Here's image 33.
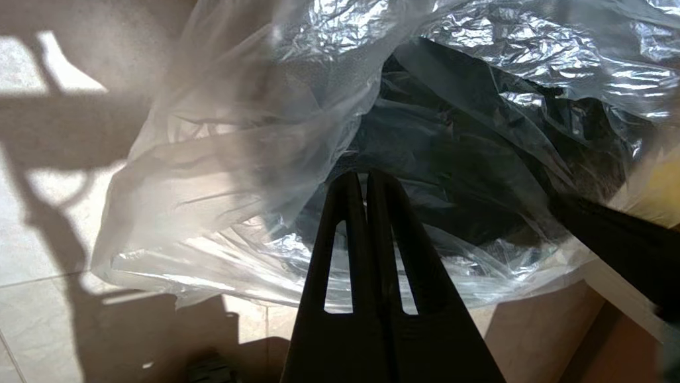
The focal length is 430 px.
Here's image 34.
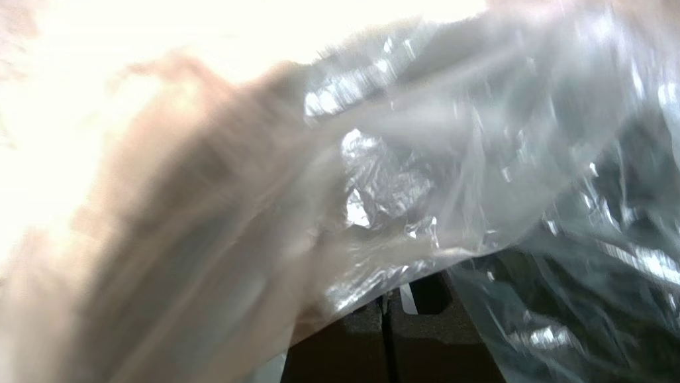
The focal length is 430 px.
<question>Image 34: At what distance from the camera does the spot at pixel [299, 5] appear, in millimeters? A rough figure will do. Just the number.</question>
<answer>424</answer>
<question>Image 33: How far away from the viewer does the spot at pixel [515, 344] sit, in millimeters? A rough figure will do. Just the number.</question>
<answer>961</answer>
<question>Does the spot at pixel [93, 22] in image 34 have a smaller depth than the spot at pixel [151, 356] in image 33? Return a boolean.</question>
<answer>True</answer>
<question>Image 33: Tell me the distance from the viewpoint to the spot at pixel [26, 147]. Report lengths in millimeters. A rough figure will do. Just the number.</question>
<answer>380</answer>
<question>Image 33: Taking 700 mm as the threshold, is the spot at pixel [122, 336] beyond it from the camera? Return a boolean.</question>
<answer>False</answer>
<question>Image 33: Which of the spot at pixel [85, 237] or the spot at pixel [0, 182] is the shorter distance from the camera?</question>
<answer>spot at pixel [0, 182]</answer>
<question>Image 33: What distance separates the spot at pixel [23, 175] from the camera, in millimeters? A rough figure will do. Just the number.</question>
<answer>390</answer>
